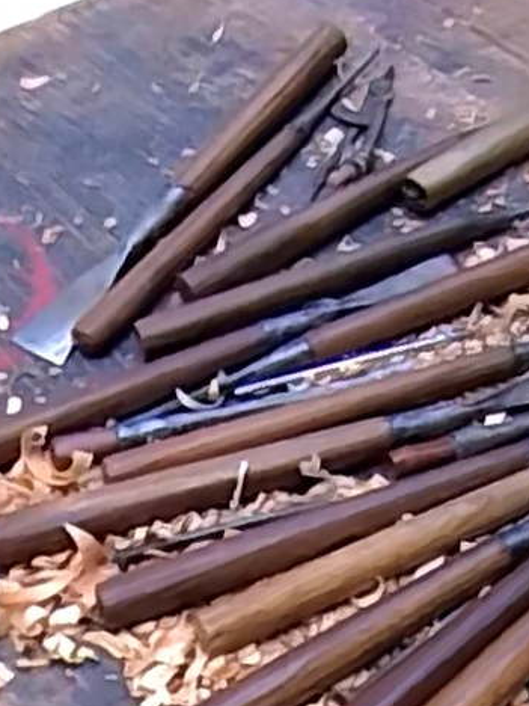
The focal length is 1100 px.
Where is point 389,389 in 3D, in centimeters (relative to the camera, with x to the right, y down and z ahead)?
(5.1, 1.5, 44.5)

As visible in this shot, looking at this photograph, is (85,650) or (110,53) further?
(110,53)

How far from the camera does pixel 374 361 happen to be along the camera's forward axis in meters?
0.460

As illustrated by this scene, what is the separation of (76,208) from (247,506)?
0.199 m

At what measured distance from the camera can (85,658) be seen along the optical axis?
372 millimetres

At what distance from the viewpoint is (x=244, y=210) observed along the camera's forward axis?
1.752ft

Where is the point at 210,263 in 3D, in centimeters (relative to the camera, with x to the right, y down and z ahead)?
(-2.4, -3.9, 49.4)

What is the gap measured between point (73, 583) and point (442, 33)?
406 millimetres

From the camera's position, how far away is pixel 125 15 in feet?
2.137

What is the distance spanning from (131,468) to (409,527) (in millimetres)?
108

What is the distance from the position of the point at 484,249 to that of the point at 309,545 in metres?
0.186

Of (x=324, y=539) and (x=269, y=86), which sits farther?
(x=269, y=86)

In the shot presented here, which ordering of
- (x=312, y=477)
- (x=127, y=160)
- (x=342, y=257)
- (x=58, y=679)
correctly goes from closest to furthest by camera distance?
(x=58, y=679), (x=312, y=477), (x=342, y=257), (x=127, y=160)

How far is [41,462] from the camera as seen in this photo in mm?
426

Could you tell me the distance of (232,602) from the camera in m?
0.374

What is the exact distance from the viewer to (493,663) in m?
0.346

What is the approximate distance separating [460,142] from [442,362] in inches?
5.30

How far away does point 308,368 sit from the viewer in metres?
0.457

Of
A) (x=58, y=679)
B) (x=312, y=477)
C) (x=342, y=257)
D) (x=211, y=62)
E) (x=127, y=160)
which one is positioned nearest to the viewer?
(x=58, y=679)

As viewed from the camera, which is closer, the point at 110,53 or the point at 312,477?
the point at 312,477

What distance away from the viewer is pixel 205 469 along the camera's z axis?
16.13 inches

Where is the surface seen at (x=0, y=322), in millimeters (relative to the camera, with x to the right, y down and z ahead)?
(-113, -13, 490)

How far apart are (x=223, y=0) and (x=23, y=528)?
1.265 ft
